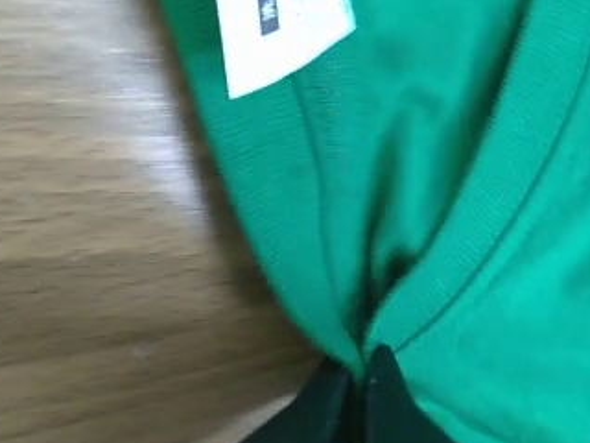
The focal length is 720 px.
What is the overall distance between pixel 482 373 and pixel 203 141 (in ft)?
0.290

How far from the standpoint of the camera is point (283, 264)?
0.128 m

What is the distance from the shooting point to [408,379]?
0.501ft

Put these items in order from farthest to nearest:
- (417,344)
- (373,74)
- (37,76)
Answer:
(417,344)
(373,74)
(37,76)

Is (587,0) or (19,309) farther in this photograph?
(587,0)

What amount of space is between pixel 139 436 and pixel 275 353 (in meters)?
0.029

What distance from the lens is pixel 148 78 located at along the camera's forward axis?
11.0cm

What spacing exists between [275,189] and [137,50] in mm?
31

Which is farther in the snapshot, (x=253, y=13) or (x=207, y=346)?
(x=207, y=346)

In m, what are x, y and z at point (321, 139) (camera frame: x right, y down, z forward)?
(0.005, -0.014, 0.125)

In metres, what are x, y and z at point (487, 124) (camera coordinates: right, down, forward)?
(0.038, -0.019, 0.140)

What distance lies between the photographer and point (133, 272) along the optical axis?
12.0cm

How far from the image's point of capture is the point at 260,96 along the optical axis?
116 millimetres

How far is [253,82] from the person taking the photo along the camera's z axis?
4.31 inches

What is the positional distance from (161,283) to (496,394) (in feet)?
0.295

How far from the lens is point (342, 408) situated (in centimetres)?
10.9

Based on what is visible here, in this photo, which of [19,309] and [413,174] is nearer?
[19,309]

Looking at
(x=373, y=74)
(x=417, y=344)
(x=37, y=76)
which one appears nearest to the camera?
(x=37, y=76)

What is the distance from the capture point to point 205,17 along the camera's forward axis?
107 millimetres

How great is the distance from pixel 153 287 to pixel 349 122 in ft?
0.142

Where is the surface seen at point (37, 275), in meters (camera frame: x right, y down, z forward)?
(-0.038, 0.008, 0.113)

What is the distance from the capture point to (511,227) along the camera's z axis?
5.76 inches

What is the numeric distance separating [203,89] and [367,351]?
0.060 metres
